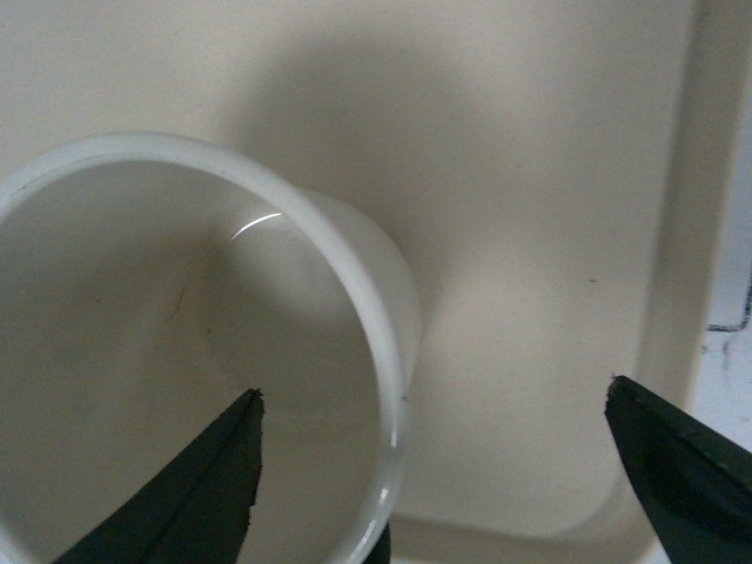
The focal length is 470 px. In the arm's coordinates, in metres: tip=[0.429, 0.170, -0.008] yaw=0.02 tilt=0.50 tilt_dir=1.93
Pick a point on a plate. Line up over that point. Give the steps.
Plate: pixel (529, 235)
Going straight down, the gripper lands at: (413, 392)
Offset right in the picture ≈ 0.031 m
Offset up in the picture ≈ 0.036 m
Picture right, in the arm's axes = (cos(yaw), sin(yaw)) = (cos(0.02), sin(0.02)) = (1.000, 0.020)
Picture up, in the arm's axes = (-sin(yaw), cos(yaw)) = (-0.020, 1.000)
Move = offset right × picture right + offset up × picture up = 0.031 × (1.000, 0.020) + 0.036 × (-0.020, 1.000) = (0.030, 0.037) m
Goal = tip + move = (0.429, 0.170) + (0.030, 0.037) = (0.459, 0.207) m
Length of the move = √(0.030² + 0.037²) = 0.048 m
Already lined up (within 0.02 m)? 0.048 ≥ 0.02, so no
